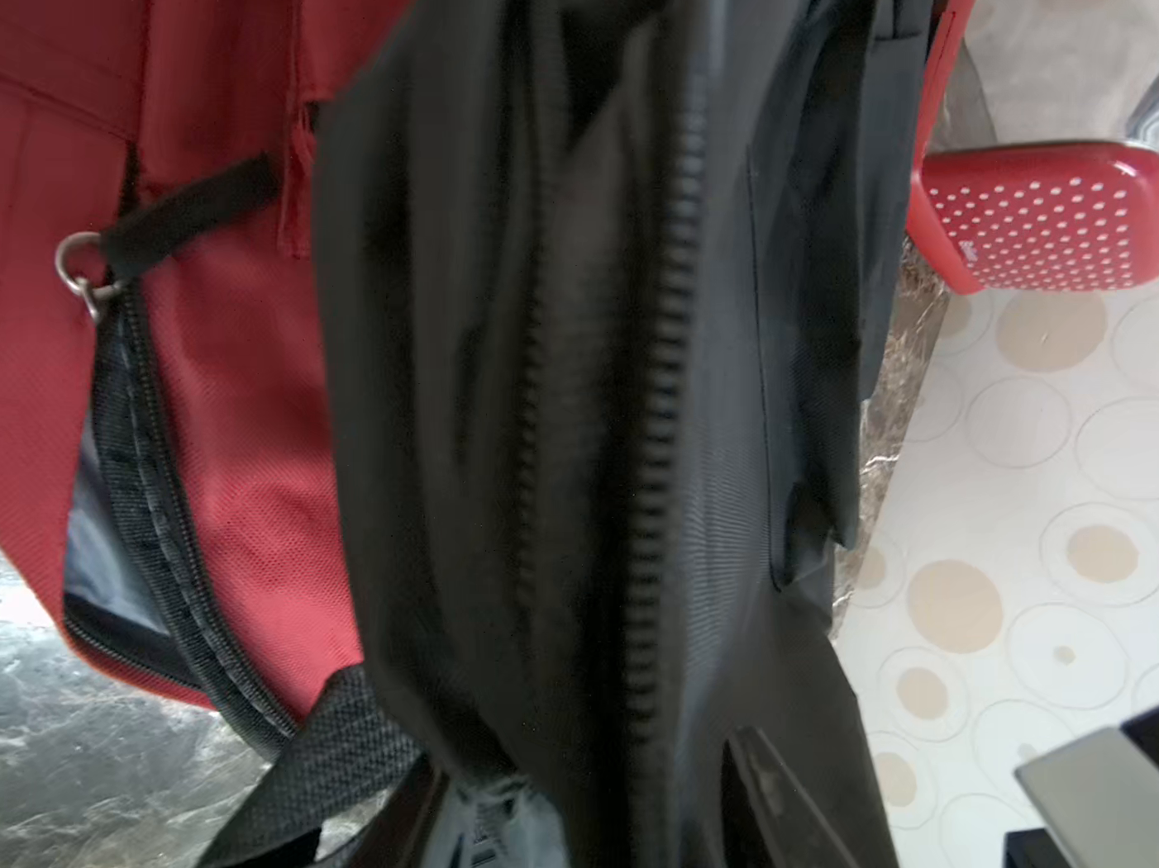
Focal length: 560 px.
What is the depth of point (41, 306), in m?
0.12
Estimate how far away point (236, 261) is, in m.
0.15
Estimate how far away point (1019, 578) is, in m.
0.66
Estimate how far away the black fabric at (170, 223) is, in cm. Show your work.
Real size ≈ 4.5 cm
Edge pixels: (105, 260), (272, 166)
Size in the image = √((272 - 105)² + (260 - 166)²) = 192 px
Distance = focal length · real size / size in the image = 560 · 4.5 / 192 = 13.1 cm
